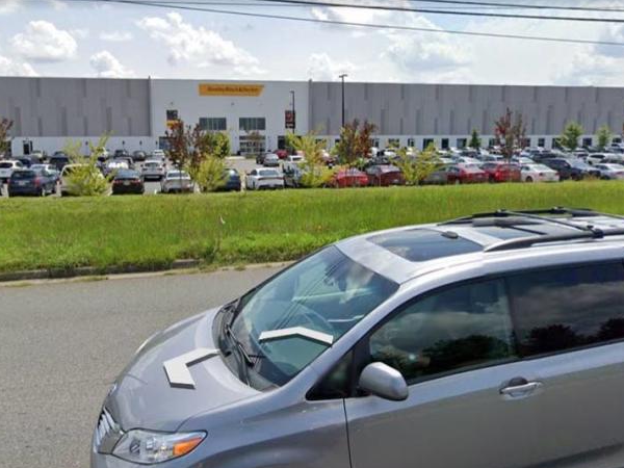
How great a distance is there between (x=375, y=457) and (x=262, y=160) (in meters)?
53.8

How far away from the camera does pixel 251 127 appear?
2994 inches

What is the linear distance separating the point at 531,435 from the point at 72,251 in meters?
8.46

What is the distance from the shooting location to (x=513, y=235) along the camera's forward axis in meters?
3.14

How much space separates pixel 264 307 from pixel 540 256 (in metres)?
1.54

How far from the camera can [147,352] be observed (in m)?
3.26

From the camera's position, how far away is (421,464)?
247 centimetres

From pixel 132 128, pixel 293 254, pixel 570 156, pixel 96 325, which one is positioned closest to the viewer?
pixel 96 325

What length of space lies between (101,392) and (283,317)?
88.0 inches

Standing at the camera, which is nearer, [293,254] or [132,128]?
[293,254]

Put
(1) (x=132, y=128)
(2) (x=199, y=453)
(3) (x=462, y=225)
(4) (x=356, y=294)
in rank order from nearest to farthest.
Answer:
(2) (x=199, y=453), (4) (x=356, y=294), (3) (x=462, y=225), (1) (x=132, y=128)

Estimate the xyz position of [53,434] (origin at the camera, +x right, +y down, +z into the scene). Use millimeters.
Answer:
(-1716, 1332, 3839)

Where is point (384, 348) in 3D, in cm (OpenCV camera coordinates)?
(33, 51, 250)

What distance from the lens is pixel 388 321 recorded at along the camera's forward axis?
8.23ft

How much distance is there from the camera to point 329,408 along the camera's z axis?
239 cm

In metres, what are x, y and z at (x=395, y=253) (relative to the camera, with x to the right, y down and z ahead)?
(0.46, 0.10, 3.04)

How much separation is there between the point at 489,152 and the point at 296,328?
214 ft

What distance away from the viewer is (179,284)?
8.27 meters

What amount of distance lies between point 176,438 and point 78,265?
7405 mm

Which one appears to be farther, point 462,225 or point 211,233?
point 211,233

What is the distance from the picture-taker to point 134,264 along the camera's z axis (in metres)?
9.22

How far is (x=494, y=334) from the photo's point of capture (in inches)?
103

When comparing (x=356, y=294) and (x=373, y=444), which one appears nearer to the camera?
(x=373, y=444)
